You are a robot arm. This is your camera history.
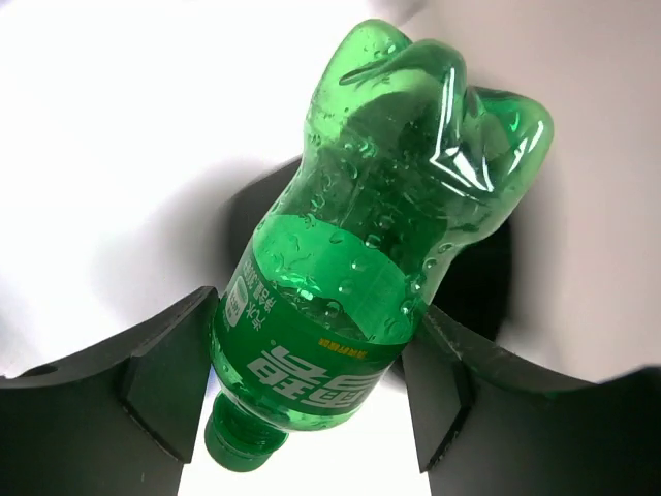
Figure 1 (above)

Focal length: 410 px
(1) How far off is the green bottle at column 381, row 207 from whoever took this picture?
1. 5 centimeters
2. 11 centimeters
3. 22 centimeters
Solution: 2
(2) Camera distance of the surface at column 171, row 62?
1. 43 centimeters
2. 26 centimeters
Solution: 1
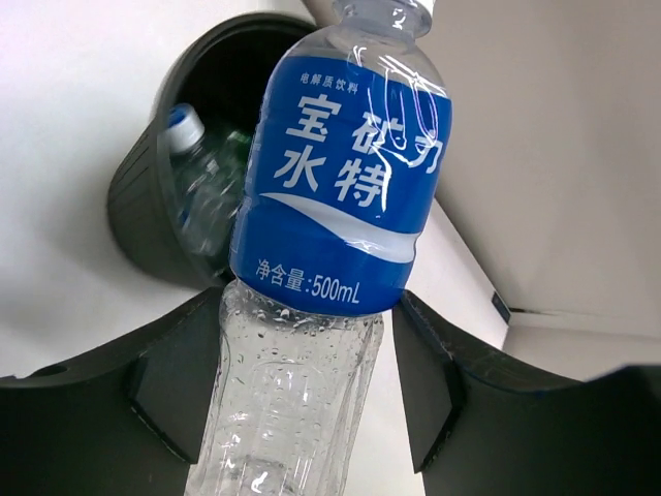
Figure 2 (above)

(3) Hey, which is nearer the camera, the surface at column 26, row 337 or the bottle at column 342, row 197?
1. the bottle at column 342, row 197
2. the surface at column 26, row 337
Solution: 1
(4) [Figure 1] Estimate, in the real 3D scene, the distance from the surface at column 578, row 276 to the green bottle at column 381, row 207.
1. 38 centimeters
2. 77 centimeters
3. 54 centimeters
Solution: 2
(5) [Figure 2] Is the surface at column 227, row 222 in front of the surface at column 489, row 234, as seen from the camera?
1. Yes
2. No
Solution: 1
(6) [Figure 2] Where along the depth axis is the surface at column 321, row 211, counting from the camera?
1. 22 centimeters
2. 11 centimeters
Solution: 2
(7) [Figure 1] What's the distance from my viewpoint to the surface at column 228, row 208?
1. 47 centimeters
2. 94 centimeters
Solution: 1
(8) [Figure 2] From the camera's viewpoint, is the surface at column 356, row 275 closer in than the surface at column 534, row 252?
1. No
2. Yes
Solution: 2
